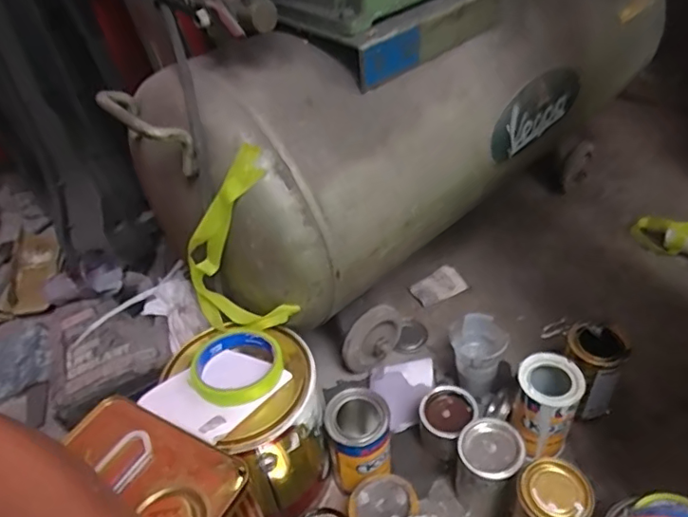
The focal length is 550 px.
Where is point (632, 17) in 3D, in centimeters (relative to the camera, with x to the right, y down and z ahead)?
(48.1, -40.1, 88.9)

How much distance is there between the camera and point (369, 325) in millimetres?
781

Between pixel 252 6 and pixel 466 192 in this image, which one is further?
pixel 466 192

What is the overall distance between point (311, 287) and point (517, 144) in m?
0.38

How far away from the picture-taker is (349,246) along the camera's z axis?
580mm

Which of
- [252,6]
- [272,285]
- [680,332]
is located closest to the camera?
[252,6]

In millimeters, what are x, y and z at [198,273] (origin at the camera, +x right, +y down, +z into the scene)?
(-158, 17, 606)

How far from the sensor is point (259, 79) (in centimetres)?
56.9

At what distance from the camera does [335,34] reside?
0.58 metres

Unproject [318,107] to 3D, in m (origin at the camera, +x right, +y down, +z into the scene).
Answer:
(-0.025, -0.153, 0.559)

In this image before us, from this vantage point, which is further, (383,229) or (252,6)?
(383,229)

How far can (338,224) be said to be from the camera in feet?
1.85

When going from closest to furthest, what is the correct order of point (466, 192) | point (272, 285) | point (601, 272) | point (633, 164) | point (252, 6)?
1. point (252, 6)
2. point (272, 285)
3. point (466, 192)
4. point (601, 272)
5. point (633, 164)

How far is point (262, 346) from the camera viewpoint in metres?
0.61

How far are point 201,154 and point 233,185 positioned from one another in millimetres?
47

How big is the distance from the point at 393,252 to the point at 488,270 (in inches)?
14.15

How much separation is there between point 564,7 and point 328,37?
0.41 metres

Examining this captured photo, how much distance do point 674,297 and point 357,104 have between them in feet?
2.19

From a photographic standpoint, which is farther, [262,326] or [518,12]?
[518,12]

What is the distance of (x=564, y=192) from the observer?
1.12m

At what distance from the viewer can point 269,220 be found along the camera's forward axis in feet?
1.75

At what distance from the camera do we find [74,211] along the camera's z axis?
3.119 feet

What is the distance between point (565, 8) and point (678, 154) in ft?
2.18
